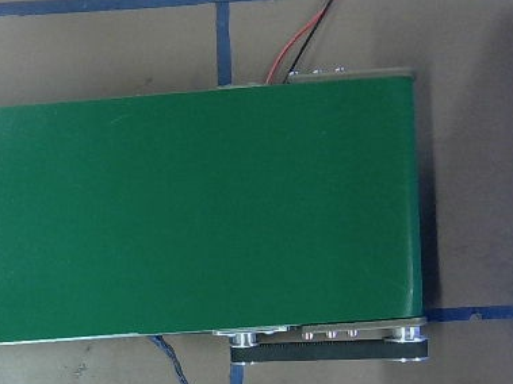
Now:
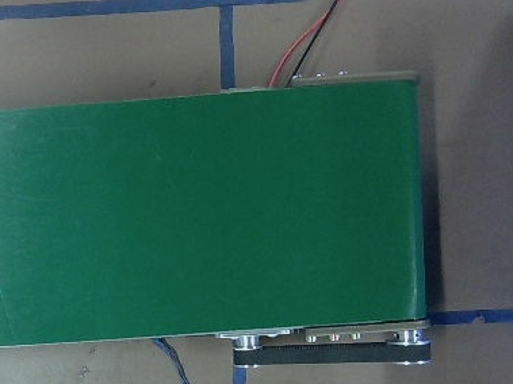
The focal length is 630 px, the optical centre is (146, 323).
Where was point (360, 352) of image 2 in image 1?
[357, 349]
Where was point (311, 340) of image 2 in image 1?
[308, 337]
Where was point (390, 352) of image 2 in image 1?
[387, 349]
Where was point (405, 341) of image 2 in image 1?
[401, 338]
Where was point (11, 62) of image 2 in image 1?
[7, 60]
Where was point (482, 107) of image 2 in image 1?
[479, 103]
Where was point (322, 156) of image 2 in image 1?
[319, 152]
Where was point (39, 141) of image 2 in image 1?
[35, 138]
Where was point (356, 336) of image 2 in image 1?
[353, 333]
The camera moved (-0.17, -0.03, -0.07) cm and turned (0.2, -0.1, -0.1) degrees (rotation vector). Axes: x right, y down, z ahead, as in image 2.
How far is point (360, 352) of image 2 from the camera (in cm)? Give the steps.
Match in image 1: (357, 349)
Lens distortion: small
Corrected for the turn = (357, 349) rotated by (-0.2, 0.1, 0.1) degrees = (358, 352)
Shift in x = 358 - 360 = -2 px, too small to triangulate
Depth ≈ 40.4 cm
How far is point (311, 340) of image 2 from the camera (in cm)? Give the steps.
Match in image 1: (308, 337)
Lens distortion: small
Corrected for the turn = (308, 337) rotated by (-0.2, 0.1, 0.1) degrees = (309, 339)
Shift in x = 309 - 311 = -2 px, too small to triangulate
Depth ≈ 40.7 cm
